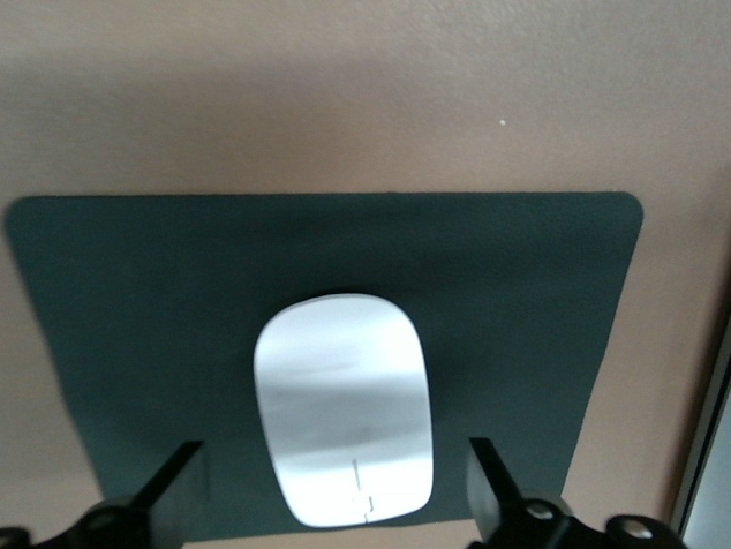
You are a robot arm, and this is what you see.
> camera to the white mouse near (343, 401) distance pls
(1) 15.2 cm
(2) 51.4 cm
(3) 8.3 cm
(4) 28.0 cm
1
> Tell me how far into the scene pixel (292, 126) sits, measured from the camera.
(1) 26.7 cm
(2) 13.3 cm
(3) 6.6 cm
2
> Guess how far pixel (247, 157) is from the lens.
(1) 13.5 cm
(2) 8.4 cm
1
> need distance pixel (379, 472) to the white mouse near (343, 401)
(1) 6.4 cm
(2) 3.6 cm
2
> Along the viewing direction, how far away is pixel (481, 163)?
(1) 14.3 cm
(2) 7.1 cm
1
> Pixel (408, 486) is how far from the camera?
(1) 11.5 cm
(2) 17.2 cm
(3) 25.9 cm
2
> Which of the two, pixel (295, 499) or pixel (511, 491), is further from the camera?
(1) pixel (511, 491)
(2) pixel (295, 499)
2
